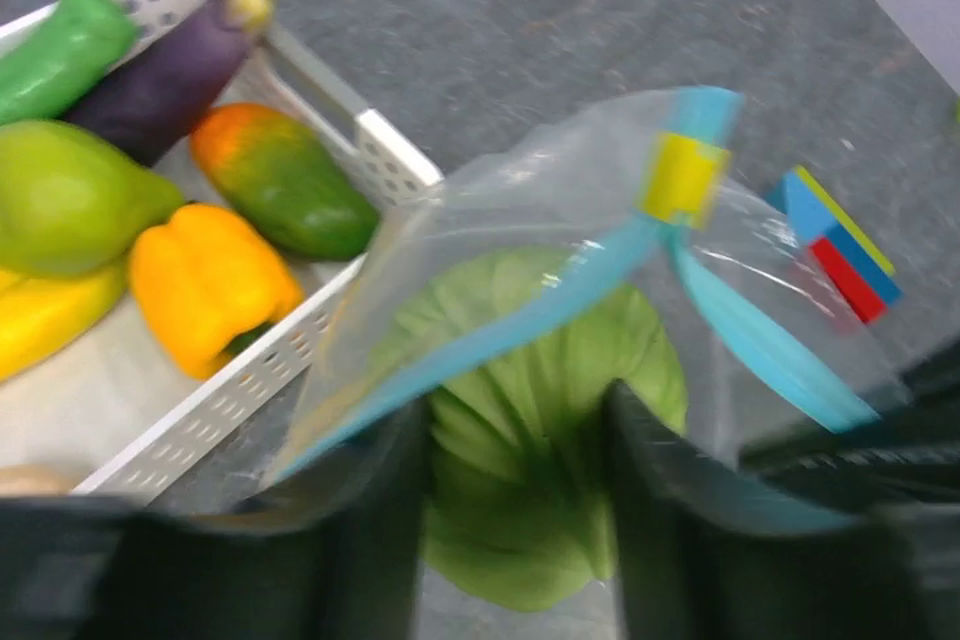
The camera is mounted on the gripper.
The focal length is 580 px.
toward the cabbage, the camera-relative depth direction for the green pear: closer
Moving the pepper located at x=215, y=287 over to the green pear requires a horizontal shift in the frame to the left.
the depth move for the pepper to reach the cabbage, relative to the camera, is closer
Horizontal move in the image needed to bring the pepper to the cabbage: right.
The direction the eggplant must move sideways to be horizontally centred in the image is right.
